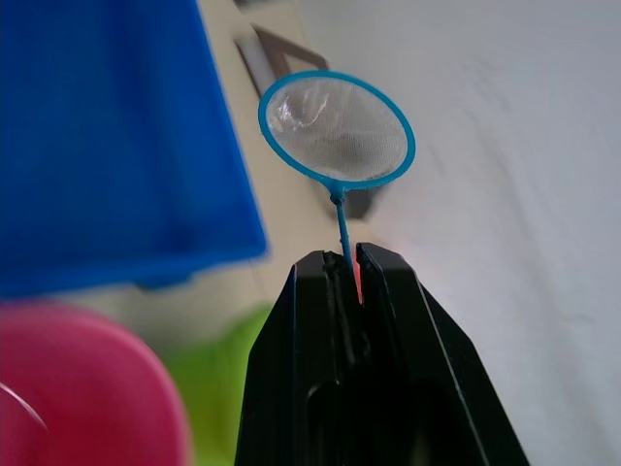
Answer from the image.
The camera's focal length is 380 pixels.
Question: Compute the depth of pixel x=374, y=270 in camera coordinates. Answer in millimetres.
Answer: About 74 mm.

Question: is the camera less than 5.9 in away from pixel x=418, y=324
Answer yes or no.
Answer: Yes.

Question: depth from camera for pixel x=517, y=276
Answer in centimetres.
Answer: About 65.2 cm.

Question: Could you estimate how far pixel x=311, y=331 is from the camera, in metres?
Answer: About 0.062 m.

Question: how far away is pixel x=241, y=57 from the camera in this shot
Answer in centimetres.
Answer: About 48.7 cm.

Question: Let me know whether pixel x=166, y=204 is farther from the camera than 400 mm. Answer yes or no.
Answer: No.

